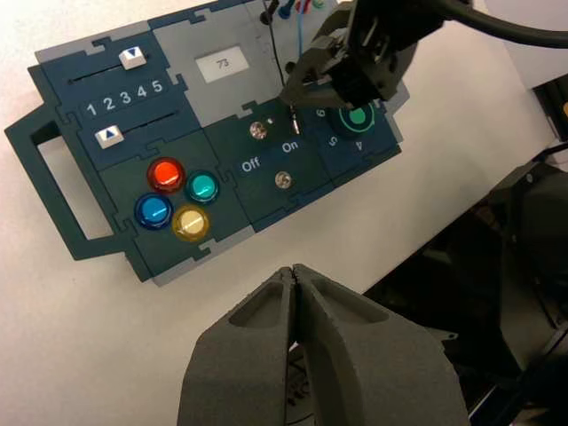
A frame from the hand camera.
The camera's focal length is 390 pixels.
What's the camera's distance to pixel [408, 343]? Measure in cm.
8.0

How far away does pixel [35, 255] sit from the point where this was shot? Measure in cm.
36.4

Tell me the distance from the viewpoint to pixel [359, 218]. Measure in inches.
20.3

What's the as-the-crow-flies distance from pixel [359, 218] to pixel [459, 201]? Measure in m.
0.180

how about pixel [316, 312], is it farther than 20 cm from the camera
no

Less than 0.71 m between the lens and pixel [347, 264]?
yes

